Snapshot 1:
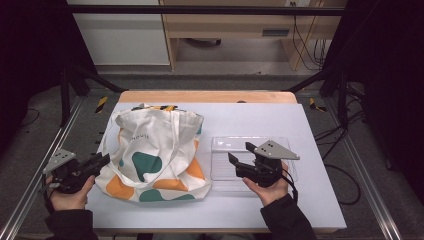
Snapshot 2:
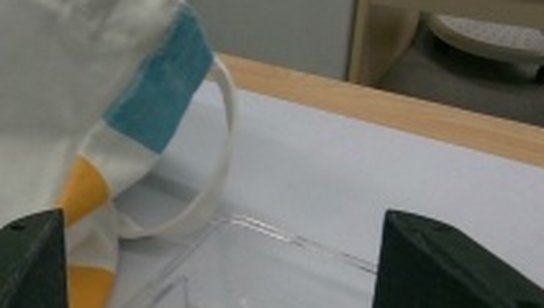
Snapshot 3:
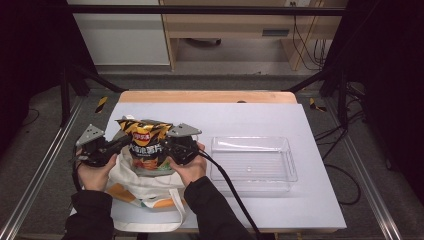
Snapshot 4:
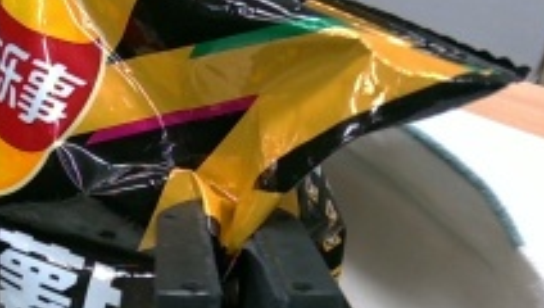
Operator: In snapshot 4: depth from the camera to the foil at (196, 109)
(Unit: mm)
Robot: 101 millimetres
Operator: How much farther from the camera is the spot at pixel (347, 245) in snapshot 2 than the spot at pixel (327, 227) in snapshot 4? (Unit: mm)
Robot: 234 millimetres
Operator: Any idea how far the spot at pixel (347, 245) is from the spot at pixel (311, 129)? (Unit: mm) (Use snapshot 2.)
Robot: 138 millimetres
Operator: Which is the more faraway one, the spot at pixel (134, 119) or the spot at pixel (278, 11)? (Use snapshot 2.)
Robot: The spot at pixel (278, 11)
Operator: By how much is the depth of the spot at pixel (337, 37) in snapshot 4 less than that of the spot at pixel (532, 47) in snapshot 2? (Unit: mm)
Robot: 1742 millimetres
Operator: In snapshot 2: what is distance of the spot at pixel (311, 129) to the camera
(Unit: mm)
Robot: 469 millimetres
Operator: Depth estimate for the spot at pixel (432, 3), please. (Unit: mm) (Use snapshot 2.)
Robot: 1489 millimetres
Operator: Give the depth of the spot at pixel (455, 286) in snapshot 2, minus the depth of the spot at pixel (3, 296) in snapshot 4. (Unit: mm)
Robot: -25 millimetres
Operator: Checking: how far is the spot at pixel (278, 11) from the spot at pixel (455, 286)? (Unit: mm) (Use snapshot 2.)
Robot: 1604 millimetres
